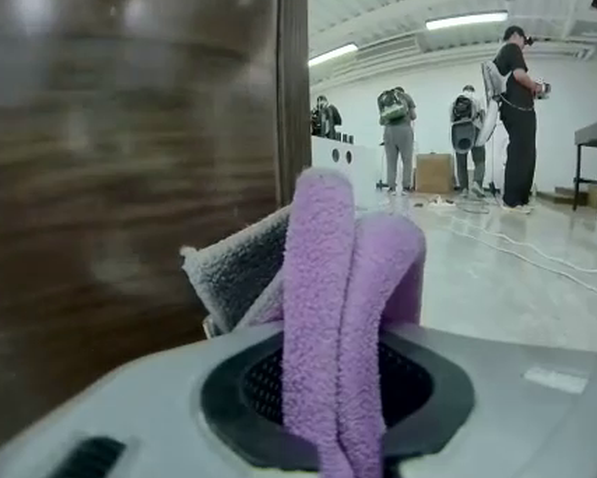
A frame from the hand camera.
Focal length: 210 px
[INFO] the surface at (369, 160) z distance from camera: 193 cm
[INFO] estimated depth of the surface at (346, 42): 294 cm
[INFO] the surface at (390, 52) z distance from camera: 274 cm
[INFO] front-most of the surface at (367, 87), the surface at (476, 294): the surface at (476, 294)
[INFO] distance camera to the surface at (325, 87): 438 cm
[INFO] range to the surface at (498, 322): 35 cm
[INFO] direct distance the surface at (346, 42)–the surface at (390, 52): 89 cm
